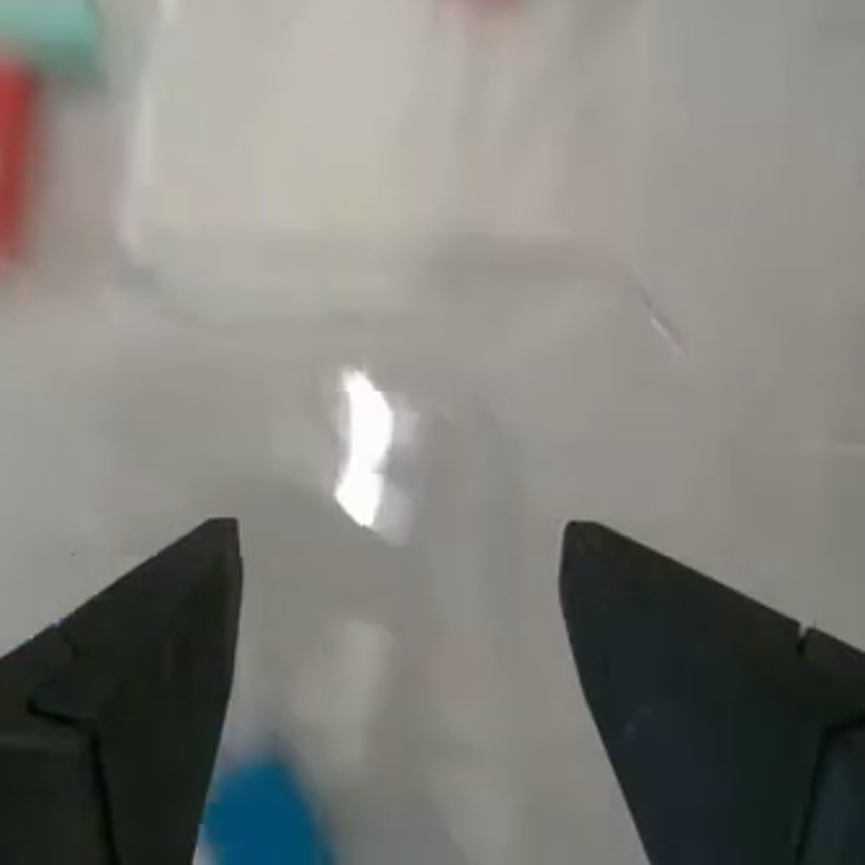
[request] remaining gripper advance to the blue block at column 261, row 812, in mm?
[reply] 94
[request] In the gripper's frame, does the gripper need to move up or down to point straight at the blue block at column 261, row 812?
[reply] down
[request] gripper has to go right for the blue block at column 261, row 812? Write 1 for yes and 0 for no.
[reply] 0
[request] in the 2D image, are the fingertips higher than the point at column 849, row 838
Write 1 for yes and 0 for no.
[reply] 1
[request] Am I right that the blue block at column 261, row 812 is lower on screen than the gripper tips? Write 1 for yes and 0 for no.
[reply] 1
